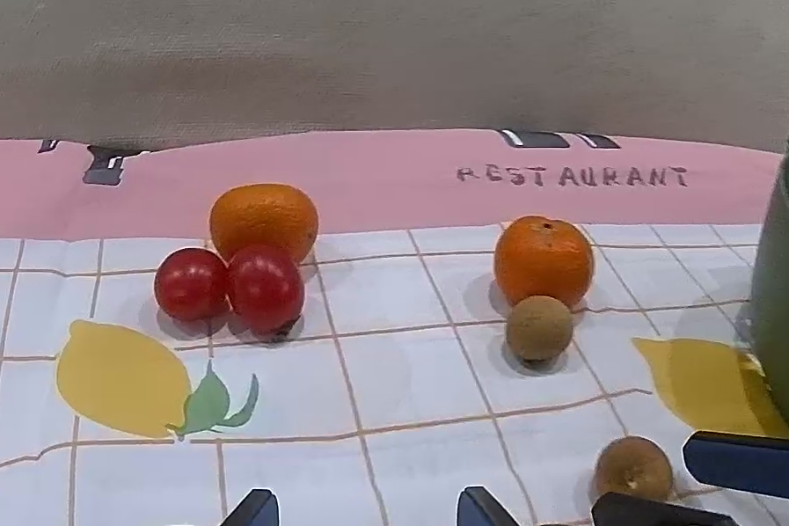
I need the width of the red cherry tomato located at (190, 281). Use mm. 29 mm.
